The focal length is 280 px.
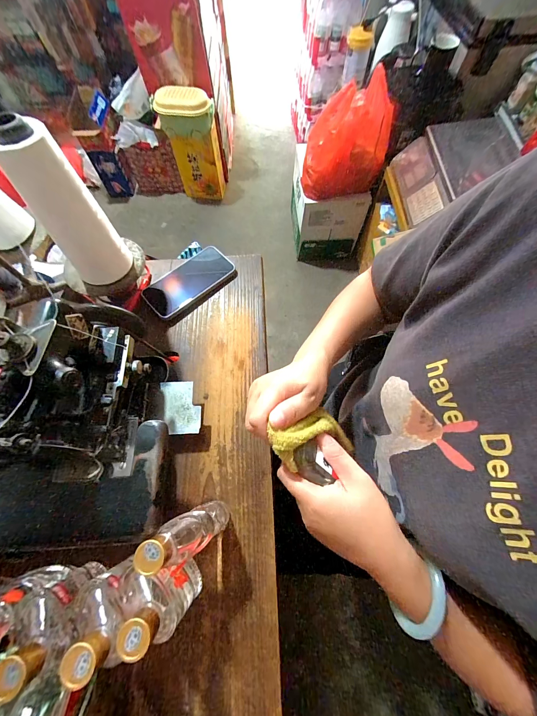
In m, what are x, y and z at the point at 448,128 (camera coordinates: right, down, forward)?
(0.579, -0.736, 0.900)

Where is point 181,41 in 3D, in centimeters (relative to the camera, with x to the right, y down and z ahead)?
(-34.2, -124.3, 110.0)

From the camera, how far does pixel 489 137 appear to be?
1113 mm

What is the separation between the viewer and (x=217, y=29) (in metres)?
1.381

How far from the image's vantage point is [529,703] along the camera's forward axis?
24.1 centimetres

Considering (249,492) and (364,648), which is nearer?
(249,492)

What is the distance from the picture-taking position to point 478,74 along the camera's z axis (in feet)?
3.223

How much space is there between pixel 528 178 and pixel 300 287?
123.5 cm

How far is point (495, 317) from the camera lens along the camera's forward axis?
22.2 cm

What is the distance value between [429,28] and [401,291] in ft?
5.222

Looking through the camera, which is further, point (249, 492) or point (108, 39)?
point (108, 39)

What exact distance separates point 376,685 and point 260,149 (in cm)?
257.1

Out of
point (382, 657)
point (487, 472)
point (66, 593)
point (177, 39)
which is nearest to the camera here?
point (487, 472)

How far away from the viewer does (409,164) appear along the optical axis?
0.946 meters

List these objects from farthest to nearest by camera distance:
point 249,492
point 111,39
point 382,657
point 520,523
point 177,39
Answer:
point 111,39 > point 177,39 > point 382,657 > point 249,492 > point 520,523

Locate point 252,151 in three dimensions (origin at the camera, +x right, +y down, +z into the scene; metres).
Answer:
(-0.102, -1.341, 1.822)

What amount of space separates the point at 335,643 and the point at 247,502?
3.222ft

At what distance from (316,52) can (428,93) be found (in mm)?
680

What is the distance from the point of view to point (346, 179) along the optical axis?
1.094m

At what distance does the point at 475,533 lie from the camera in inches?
8.53

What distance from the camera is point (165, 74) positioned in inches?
46.08

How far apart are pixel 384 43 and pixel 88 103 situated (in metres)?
1.279

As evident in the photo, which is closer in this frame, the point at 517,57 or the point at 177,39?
the point at 517,57
